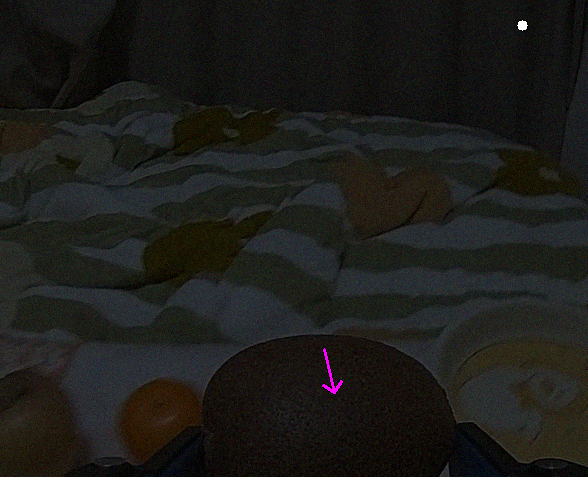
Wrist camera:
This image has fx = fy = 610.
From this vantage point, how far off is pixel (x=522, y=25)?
1.41m.
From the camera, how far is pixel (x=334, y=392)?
0.13m.
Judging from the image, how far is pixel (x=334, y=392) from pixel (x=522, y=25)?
1.51m.
